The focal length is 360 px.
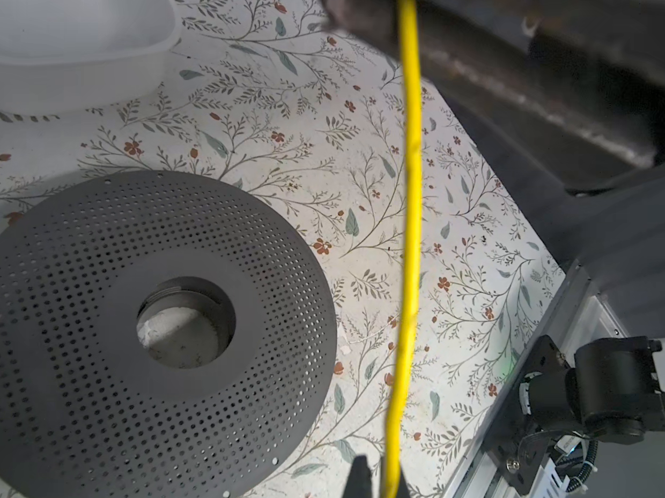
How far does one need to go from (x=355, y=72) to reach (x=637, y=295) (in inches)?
22.58

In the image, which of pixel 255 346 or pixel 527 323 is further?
pixel 527 323

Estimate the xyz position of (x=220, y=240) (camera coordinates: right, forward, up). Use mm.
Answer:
(-75, 262, 5)

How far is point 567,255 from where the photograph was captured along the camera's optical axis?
61.4 cm

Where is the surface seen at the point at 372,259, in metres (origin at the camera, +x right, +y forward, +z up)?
(0.047, 0.400, -0.012)

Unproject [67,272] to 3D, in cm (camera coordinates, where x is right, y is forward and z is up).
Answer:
(-14.3, 21.6, -1.3)

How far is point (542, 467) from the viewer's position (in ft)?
1.253

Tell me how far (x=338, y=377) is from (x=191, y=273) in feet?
0.517

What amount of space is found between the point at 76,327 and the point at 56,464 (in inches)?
2.41

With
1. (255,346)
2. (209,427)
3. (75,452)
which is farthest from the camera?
(255,346)

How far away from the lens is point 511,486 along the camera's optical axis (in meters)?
0.355

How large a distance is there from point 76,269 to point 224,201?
9.6 cm

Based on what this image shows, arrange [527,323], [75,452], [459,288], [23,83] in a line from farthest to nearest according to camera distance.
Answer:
[527,323], [459,288], [23,83], [75,452]

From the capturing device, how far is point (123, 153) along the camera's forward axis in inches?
12.98

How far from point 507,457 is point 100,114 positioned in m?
0.495

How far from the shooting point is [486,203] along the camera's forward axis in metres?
0.544

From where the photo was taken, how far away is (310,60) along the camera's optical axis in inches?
19.27

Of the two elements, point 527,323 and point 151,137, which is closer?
point 151,137

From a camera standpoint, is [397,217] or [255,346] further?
[397,217]

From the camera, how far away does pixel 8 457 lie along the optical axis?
0.577 ft

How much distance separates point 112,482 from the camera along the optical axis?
0.608ft

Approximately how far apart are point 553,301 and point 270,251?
464mm

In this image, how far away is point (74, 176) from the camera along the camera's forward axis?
0.306 meters
